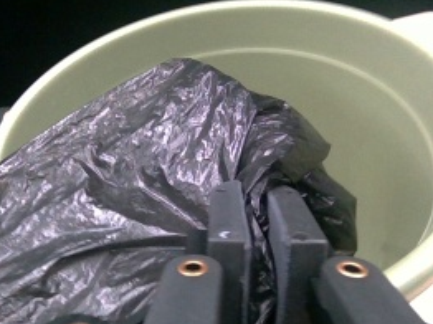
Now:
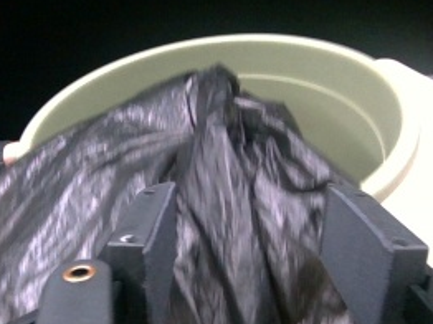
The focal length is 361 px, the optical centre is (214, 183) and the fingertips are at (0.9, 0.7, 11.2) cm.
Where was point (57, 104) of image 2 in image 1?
[51, 79]
